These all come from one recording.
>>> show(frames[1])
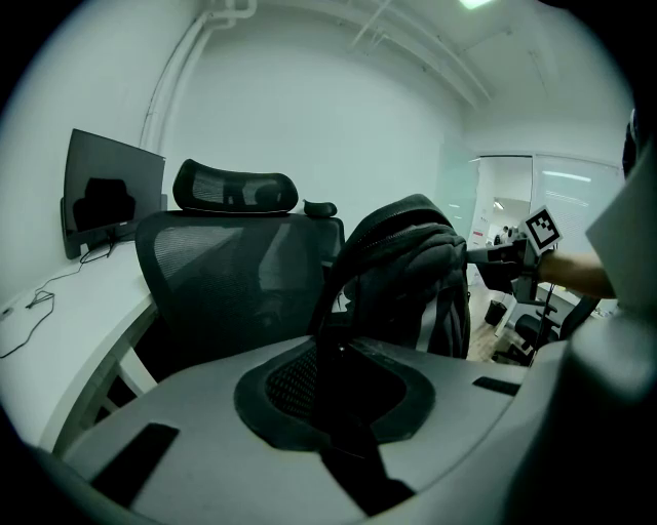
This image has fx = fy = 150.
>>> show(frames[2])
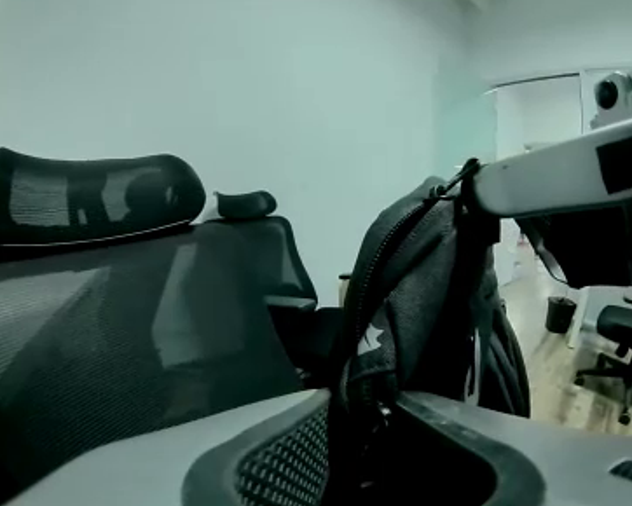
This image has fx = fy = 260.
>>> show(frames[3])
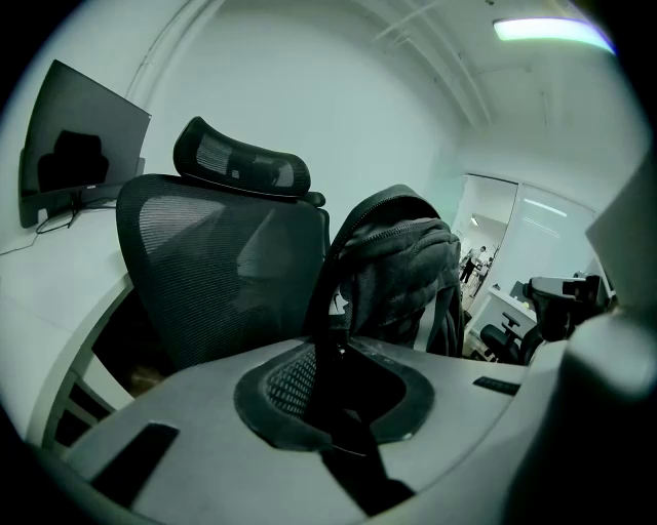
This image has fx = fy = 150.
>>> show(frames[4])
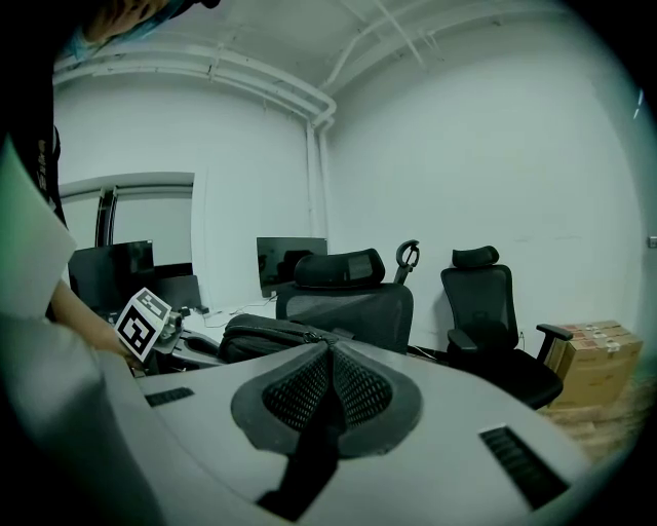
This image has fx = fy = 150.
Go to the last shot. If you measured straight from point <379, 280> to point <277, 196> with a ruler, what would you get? about 52.3 inches
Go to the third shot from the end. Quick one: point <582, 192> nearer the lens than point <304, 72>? yes
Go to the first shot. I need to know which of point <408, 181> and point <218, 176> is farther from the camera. point <408, 181>
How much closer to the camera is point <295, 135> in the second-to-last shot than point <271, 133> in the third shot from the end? 15.7 inches
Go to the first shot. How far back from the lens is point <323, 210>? about 56.5 inches
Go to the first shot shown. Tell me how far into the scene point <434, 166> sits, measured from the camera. about 69.5 inches
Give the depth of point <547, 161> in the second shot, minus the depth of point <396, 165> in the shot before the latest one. -63.8 inches
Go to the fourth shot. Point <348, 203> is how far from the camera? about 66.7 inches
